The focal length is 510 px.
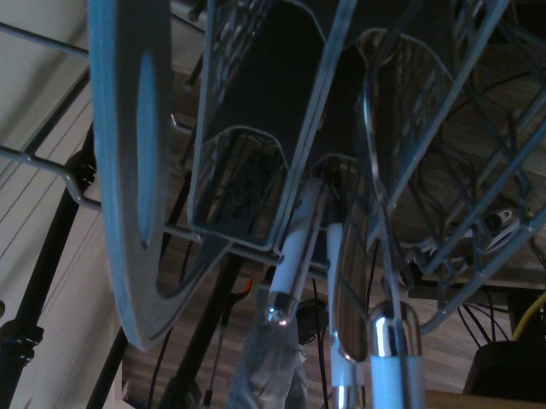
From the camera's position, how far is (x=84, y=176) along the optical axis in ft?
2.02

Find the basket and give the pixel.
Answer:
(248, 180)

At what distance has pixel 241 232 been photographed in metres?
0.24
